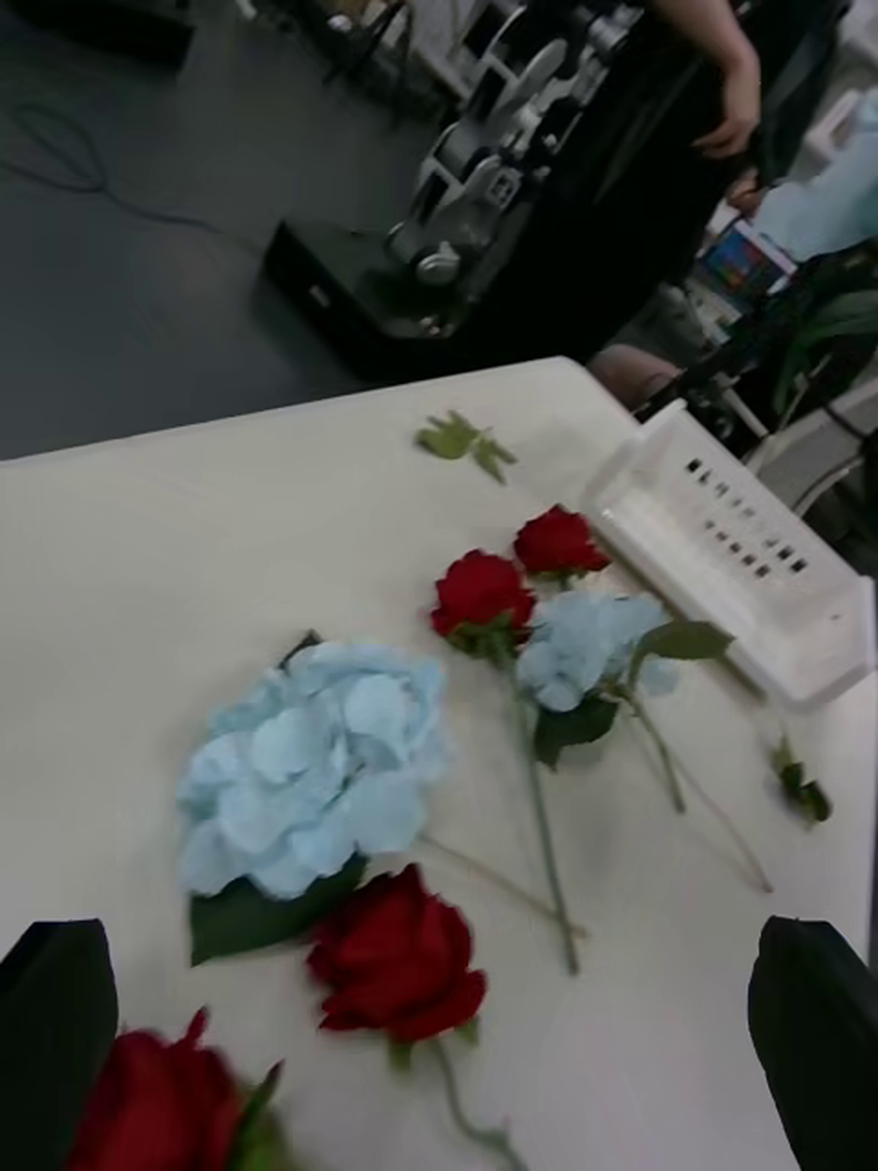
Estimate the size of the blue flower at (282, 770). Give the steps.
Real size ≈ 13.8 cm
Edges: (189, 770), (443, 770)
Apparent size = 443 − 189 = 254 px
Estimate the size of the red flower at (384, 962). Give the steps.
Real size ≈ 7.6 cm
Edges: (326, 983), (469, 934)
Apparent size = √((469 − 326)² + (983 − 934)²) = 151 px
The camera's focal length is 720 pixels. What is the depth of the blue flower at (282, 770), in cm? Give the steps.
Depth = focal length × real size ÷ apparent size = 720 × 13.8 ÷ 254 = 39.1 cm
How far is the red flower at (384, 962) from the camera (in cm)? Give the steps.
Depth = focal length × real size ÷ apparent size = 720 × 7.6 ÷ 151 = 36.2 cm
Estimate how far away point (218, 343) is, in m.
2.056
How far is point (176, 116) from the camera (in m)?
2.857
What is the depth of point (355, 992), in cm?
32.8
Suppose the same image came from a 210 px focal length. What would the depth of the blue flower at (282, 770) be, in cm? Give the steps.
Depth = focal length × real size ÷ apparent size = 210 × 13.8 ÷ 254 = 11.4 cm
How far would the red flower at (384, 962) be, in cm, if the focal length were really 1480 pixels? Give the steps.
Depth = focal length × real size ÷ apparent size = 1480 × 7.6 ÷ 151 = 74.5 cm
